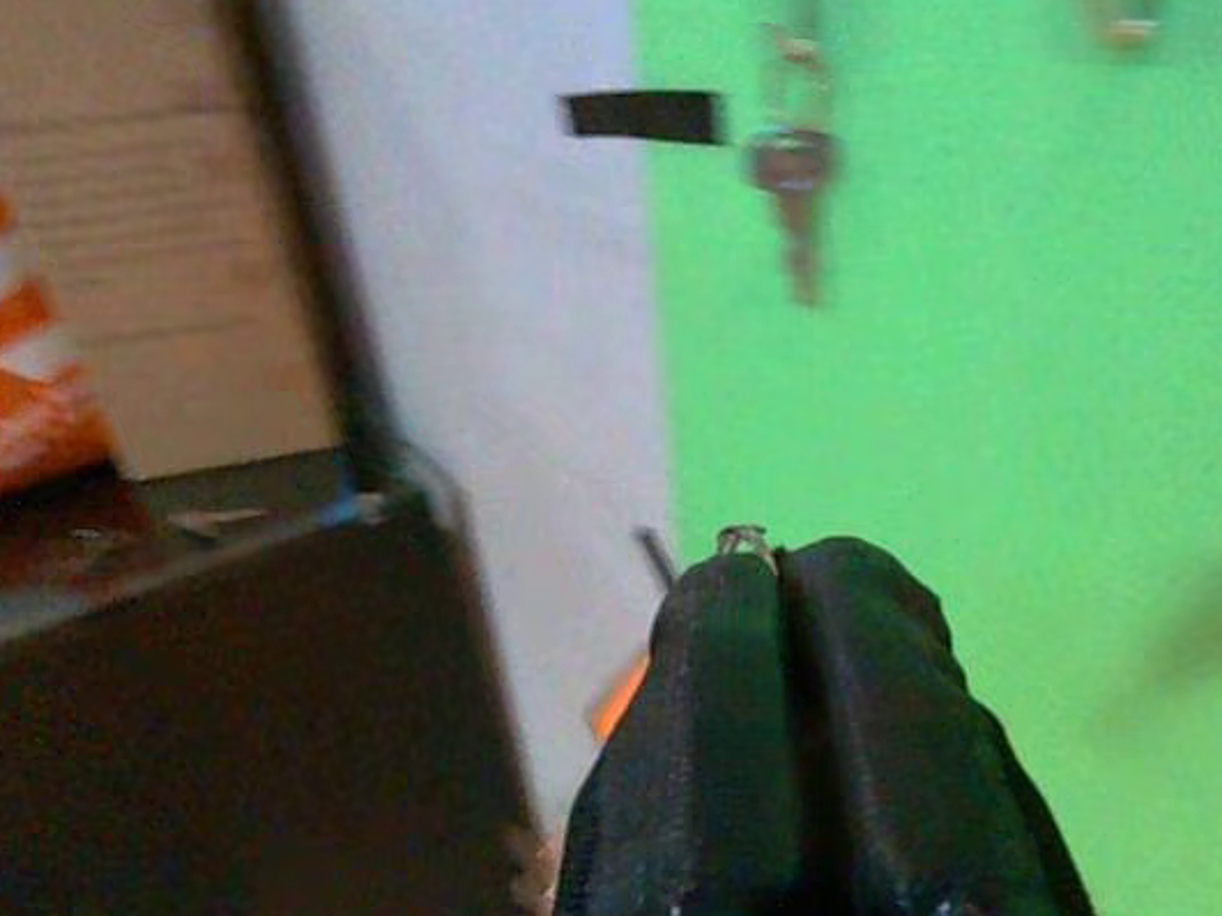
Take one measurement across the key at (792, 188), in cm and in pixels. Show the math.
True size: about 4.6 cm
Edge pixels: (792, 130), (792, 284)
Size in pixels = 284 - 130 = 154 px
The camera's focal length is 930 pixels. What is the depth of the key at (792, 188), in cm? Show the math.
Depth = focal length * true size / size in pixels = 930 * 4.6 / 154 = 27.8 cm
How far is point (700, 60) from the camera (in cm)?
28.9
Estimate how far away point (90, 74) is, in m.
0.593
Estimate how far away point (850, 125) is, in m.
0.248
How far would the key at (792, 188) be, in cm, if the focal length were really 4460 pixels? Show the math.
Depth = focal length * true size / size in pixels = 4460 * 4.6 / 154 = 133.2 cm
